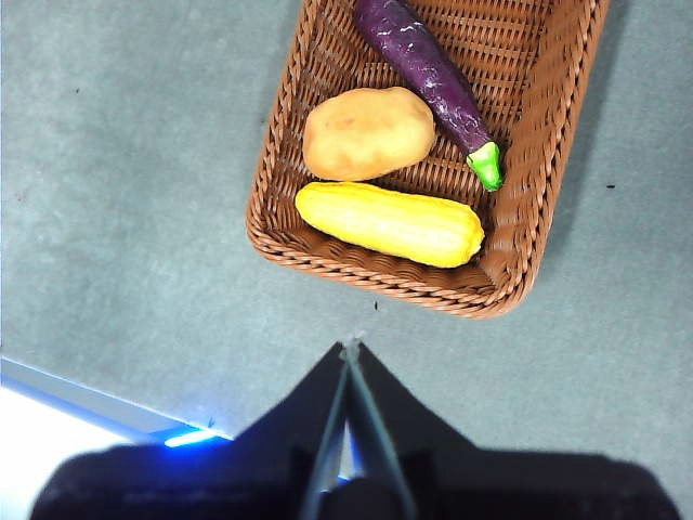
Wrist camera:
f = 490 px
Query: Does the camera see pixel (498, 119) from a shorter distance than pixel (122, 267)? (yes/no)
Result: Yes.
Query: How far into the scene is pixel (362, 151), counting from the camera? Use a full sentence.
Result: Measured from the camera, pixel (362, 151) is 31.7 centimetres away.
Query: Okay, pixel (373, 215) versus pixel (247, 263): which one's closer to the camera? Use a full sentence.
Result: Looking at pixel (373, 215) and pixel (247, 263), the camera sits closer to pixel (373, 215).
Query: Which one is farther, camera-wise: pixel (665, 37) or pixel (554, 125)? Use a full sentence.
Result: In terms of distance to the camera, between pixel (665, 37) and pixel (554, 125) the larger belongs to pixel (665, 37).
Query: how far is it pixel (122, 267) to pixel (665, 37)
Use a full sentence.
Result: Going straight from pixel (122, 267) to pixel (665, 37) covers 45.9 centimetres.
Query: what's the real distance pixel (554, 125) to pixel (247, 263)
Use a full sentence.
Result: As the crow flies, pixel (554, 125) to pixel (247, 263) is 24.8 centimetres.
